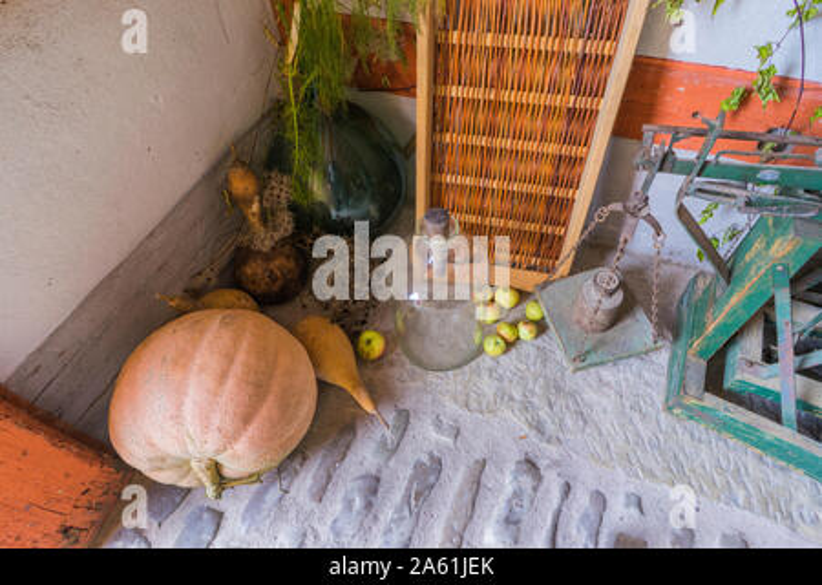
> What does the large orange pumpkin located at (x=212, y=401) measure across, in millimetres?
385 millimetres
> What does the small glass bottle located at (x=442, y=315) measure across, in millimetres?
178 millimetres
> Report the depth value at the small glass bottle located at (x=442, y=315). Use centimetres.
149.3 centimetres
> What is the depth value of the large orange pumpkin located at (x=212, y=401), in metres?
1.100 metres
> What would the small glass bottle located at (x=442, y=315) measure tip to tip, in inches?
15.0 inches
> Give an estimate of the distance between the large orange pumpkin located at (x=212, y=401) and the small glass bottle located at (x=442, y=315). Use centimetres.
59.9 centimetres
